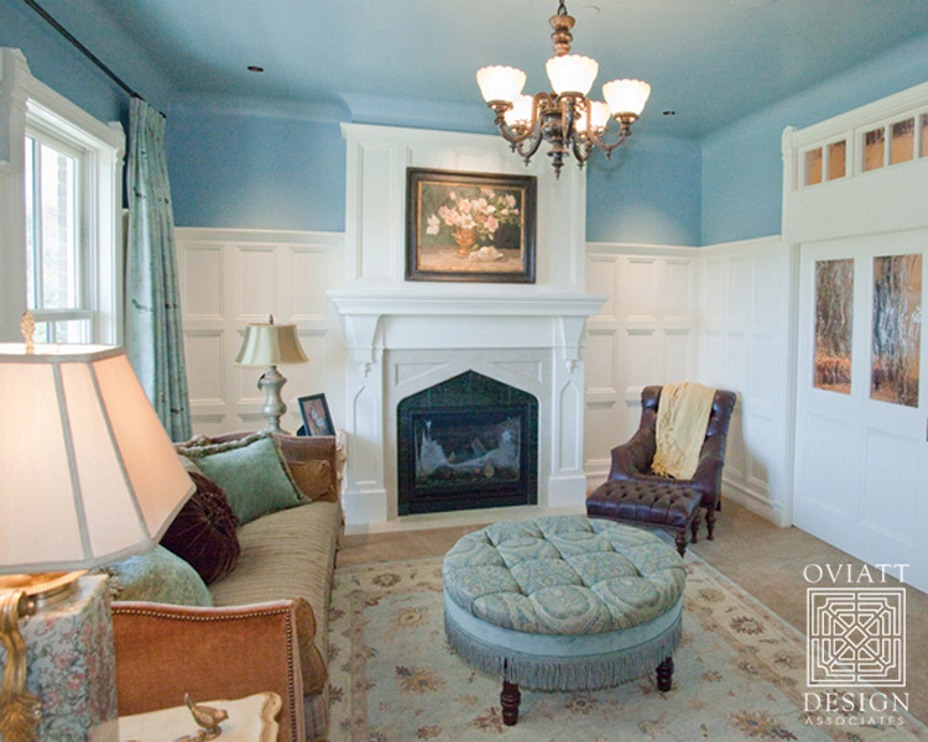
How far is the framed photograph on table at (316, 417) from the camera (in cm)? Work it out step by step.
Endpoints: (312, 394), (320, 436)
Physical span ~ 27.0 cm
Span in the image = sqrt((320 - 312)**2 + (436 - 394)**2) = 43 px
Focal length ~ 630 px
Depth = focal length * physical span / span in the image = 630 * 27.0 / 43 = 395.6 cm
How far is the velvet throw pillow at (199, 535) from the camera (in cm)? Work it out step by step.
Endpoints: (190, 471), (209, 585)
Physical span ~ 40.1 cm
Span in the image = sqrt((209 - 190)**2 + (585 - 471)**2) = 116 px
Depth = focal length * physical span / span in the image = 630 * 40.1 / 116 = 217.8 cm
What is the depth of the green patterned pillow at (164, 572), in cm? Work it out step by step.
Endpoints: (102, 569), (201, 578)
Physical span ~ 26.8 cm
Span in the image = sqrt((201 - 102)**2 + (578 - 569)**2) = 99 px
Depth = focal length * physical span / span in the image = 630 * 26.8 / 99 = 170.5 cm
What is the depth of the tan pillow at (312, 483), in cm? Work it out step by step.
Endpoints: (290, 474), (335, 474)
Physical span ~ 23.5 cm
Span in the image = 335 - 290 = 45 px
Depth = focal length * physical span / span in the image = 630 * 23.5 / 45 = 329.0 cm
